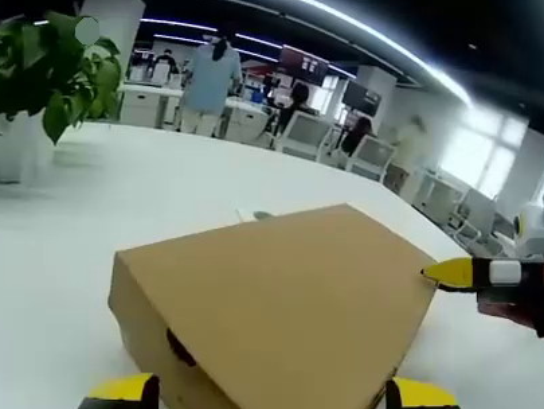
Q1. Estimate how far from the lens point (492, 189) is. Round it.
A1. Approximately 340 centimetres.

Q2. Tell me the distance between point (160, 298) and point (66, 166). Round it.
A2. It's about 49 centimetres.

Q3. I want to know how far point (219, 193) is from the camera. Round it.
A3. That's 52 centimetres.

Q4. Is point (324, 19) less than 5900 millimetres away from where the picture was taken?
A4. yes

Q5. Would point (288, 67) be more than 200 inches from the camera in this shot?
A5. no

